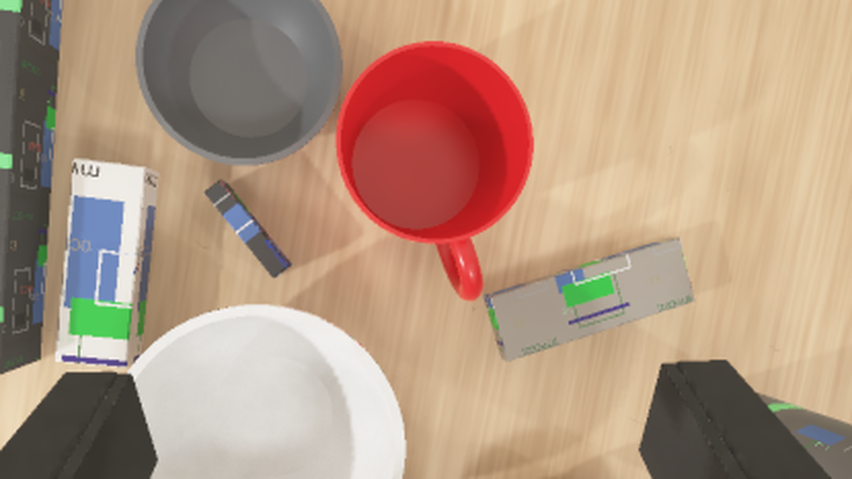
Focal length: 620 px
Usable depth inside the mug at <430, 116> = 6.4 cm
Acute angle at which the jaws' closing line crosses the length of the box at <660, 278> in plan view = 16°
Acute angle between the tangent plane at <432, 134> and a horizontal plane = 0°
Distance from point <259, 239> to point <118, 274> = 6.7 cm
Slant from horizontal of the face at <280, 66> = 0°
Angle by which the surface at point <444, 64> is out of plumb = 4°
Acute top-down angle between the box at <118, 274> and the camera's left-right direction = 83°
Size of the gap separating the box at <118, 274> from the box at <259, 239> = 2.6 cm
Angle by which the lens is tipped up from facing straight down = 8°
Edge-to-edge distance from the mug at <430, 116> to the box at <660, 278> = 1.8 cm
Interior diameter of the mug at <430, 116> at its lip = 7.9 cm
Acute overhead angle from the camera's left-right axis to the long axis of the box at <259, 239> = 52°
